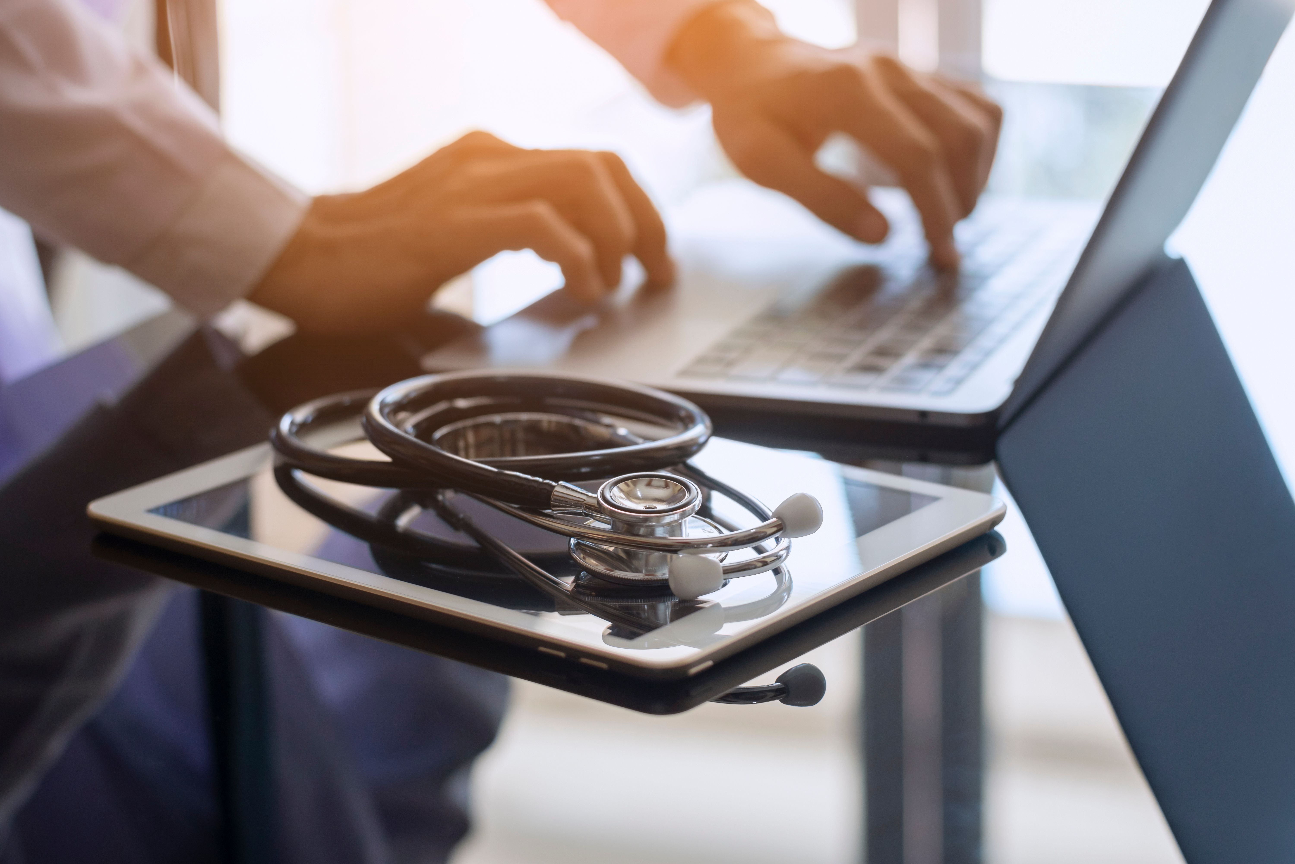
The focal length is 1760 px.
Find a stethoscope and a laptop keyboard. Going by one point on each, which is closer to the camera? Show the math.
Stethoscope: pixel (535, 485), depth ≈ 48.8 cm
Laptop keyboard: pixel (904, 318), depth ≈ 77.5 cm
Compare the depths: 48.8 < 77.5
Closer: stethoscope
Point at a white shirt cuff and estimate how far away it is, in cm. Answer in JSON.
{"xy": [223, 237], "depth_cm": 84.0}
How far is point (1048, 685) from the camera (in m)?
0.455
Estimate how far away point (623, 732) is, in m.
0.436
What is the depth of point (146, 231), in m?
0.850
